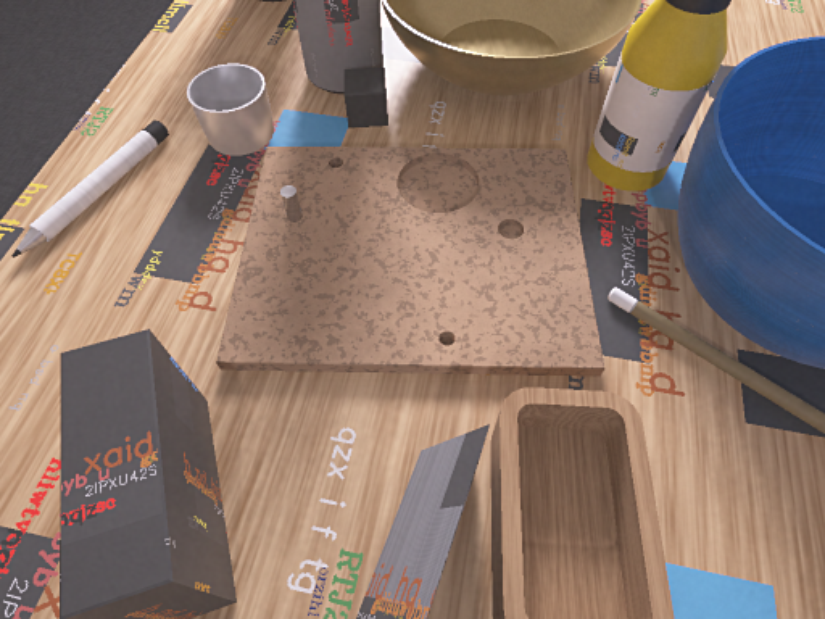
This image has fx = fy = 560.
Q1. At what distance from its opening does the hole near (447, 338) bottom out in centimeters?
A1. 0.6

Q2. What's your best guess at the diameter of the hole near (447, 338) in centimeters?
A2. 0.8

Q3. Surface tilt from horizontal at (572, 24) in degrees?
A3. 42

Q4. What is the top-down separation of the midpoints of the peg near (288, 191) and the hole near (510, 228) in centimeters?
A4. 11.7

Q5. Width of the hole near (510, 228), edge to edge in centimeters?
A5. 1.4

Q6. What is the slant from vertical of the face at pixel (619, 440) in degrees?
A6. 1

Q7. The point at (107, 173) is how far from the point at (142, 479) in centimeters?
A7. 21.9

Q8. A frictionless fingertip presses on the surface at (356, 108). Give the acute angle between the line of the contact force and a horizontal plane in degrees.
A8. 0

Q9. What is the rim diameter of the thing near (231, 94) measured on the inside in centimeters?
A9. 4.2

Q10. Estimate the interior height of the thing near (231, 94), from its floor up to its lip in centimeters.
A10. 3.0

